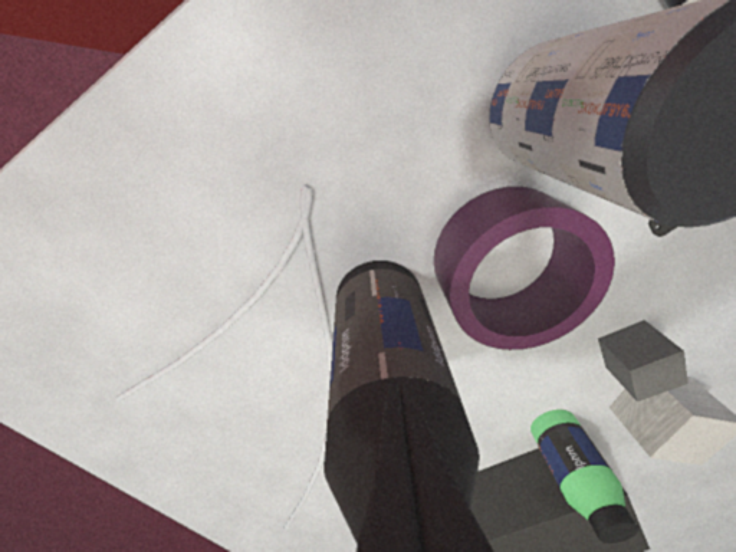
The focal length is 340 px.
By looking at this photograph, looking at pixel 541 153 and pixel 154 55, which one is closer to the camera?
pixel 541 153

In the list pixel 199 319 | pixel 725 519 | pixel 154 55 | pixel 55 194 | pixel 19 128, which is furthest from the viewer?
pixel 19 128

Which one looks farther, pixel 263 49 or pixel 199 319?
pixel 199 319

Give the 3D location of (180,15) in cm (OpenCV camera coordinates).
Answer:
(-9.7, -13.5, 17.7)

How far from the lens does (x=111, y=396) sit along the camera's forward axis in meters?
0.299

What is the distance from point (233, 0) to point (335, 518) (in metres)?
0.488

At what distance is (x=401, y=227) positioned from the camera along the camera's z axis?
9.33 inches

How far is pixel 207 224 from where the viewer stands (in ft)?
0.754

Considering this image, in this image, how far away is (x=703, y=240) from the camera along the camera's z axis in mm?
252

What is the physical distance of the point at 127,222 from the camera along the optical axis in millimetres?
227

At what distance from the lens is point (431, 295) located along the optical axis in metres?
0.264

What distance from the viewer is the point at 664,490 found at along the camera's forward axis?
410 millimetres

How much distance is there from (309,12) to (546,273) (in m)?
0.225

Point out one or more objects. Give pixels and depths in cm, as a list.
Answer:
- can (631, 112): 9.9 cm
- bottle (377, 358): 15.8 cm
- box (536, 511): 31.8 cm
- block (643, 360): 25.9 cm

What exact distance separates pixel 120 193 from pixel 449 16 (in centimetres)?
22.1

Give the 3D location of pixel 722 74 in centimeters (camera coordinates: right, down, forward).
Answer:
(9.4, -5.4, 9.1)

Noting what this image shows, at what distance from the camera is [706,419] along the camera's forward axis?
26.6 centimetres

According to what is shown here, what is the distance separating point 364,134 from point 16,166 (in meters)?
0.212
